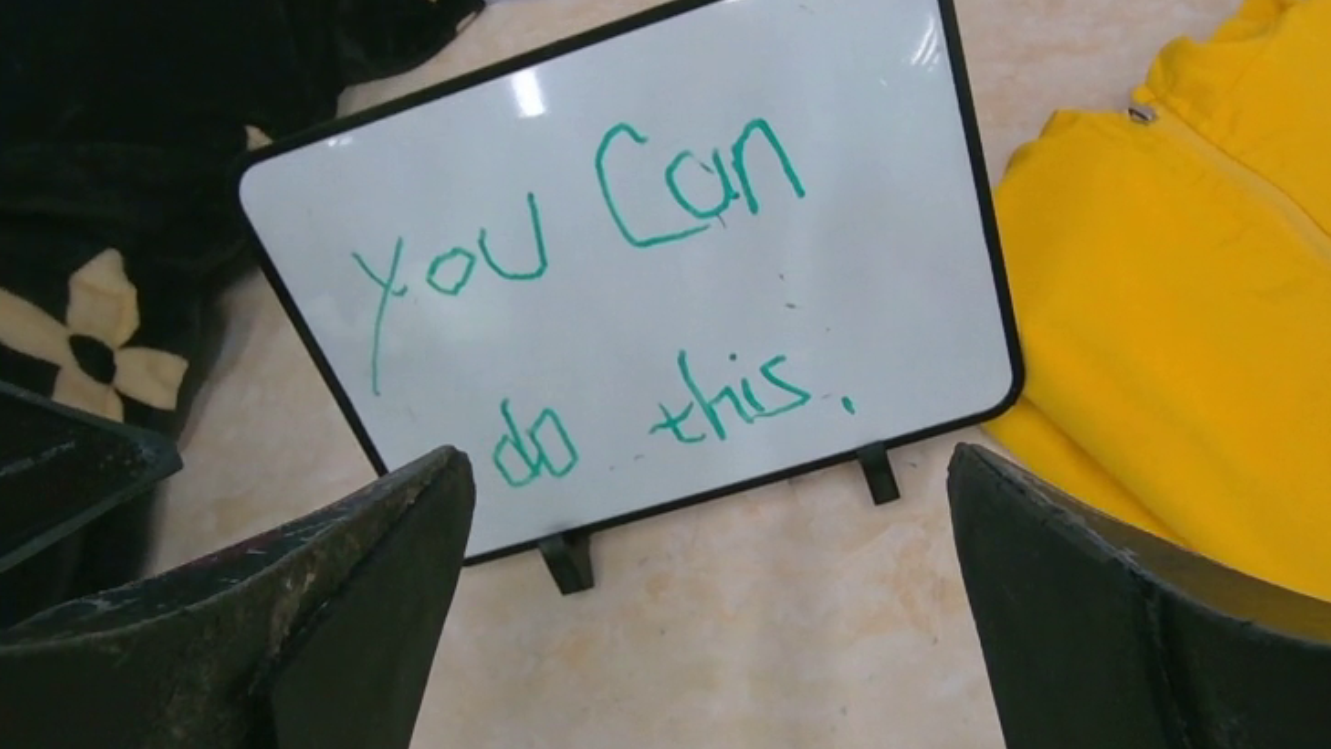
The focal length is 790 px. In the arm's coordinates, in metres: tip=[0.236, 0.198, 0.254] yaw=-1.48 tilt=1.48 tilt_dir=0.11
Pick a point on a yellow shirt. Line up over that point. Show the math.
Yellow shirt: pixel (1257, 227)
Where the gripper would land: (836, 710)
Offset right in the image ~ 0.225 m
Offset up in the image ~ 0.196 m
Image right, in the arm's axes = (cos(yaw), sin(yaw)) = (cos(-1.48), sin(-1.48)) = (0.091, -0.996)
Image up, in the arm's axes = (-sin(yaw), cos(yaw)) = (0.996, 0.091)
Move = offset right * image right + offset up * image up = 0.225 * (0.091, -0.996) + 0.196 * (0.996, 0.091) = (0.216, -0.206) m
Target = tip + move = (0.236, 0.198) + (0.216, -0.206) = (0.452, -0.008) m
Length of the move = sqrt(0.216**2 + (-0.206)**2) = 0.298 m
Lined up already (within 0.02 m)? 0.298 >= 0.02, so no
